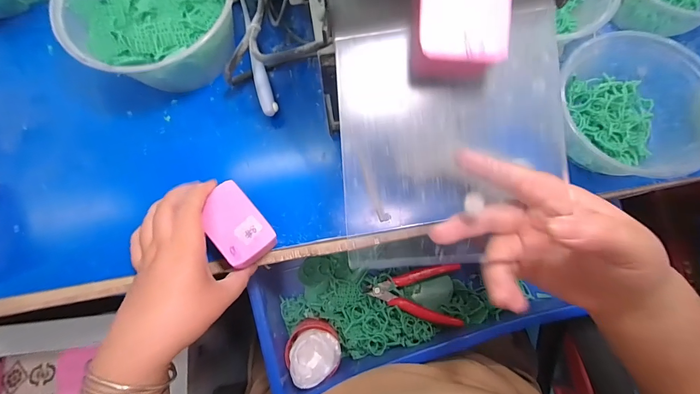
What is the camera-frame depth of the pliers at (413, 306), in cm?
42.1
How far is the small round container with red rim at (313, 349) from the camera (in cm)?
39.8
